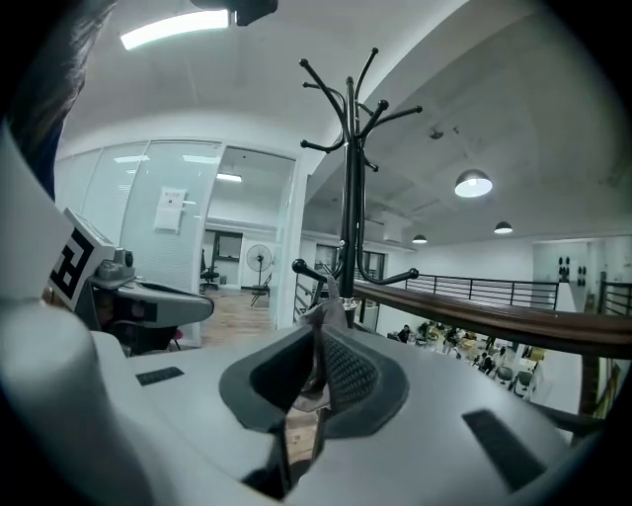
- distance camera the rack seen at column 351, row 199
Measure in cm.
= 30.6
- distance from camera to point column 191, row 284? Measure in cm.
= 125.6
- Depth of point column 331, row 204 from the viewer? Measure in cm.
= 460.8
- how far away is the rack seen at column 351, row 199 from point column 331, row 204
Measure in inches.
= 178.5
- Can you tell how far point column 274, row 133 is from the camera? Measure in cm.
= 155.9
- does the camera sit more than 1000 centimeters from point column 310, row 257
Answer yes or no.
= no
